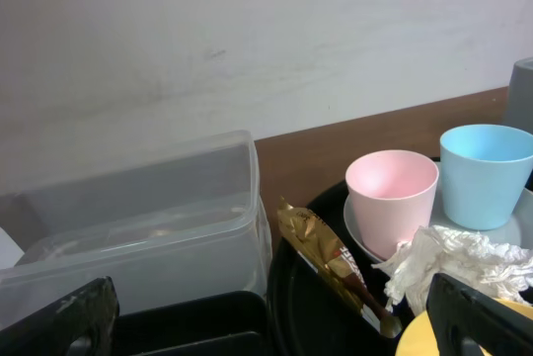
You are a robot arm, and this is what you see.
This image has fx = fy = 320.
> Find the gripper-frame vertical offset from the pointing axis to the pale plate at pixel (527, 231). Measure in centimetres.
Down: 10.1 centimetres.
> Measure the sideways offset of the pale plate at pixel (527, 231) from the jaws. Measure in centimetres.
Right: 23.4 centimetres.
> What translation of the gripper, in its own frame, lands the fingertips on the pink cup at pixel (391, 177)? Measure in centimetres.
Right: 11.1 centimetres, down: 6.1 centimetres and forward: 20.4 centimetres.
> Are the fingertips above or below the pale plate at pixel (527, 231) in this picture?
Below.
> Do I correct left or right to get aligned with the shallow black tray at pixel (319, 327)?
Right.
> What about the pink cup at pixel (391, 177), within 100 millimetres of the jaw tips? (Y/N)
N.
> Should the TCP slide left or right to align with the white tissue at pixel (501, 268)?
Right.
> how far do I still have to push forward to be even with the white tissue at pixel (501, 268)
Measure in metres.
Approx. 0.099 metres.
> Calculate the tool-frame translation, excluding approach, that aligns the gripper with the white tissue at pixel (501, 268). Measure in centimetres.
Right: 15.7 centimetres and down: 7.9 centimetres.
